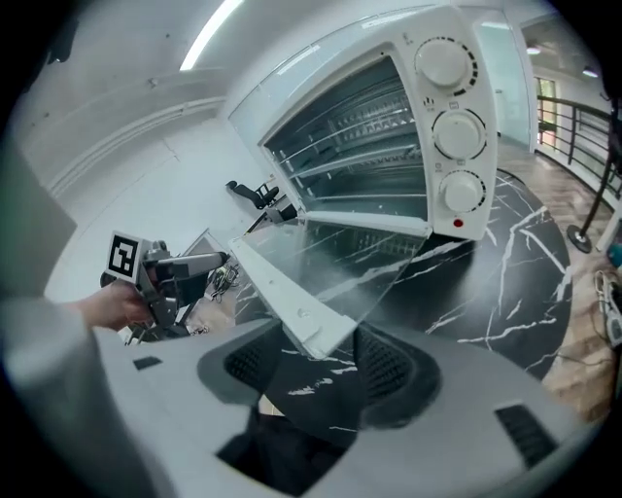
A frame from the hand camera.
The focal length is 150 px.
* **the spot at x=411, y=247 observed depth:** 205 millimetres.
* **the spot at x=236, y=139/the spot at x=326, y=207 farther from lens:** The spot at x=236, y=139.
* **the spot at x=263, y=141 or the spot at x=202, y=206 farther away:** The spot at x=202, y=206.
